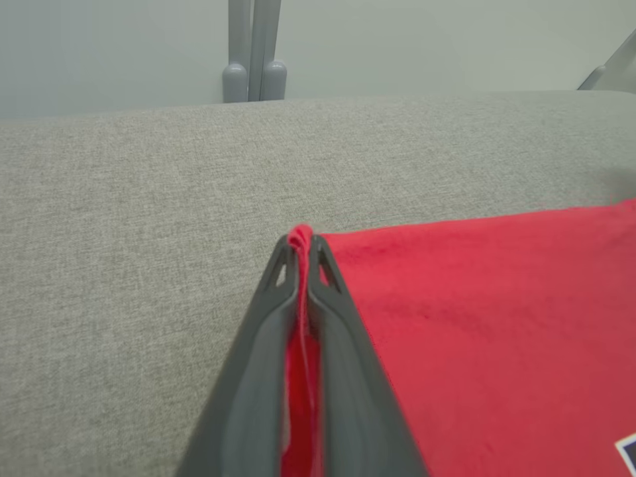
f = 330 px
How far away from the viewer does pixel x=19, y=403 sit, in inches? About 4 inches.
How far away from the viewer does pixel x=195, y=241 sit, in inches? About 6 inches.
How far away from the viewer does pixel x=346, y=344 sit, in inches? About 3 inches.
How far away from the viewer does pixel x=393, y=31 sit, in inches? About 22 inches.
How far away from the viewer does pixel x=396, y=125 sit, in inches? About 10 inches.
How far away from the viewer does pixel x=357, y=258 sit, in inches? About 6 inches.
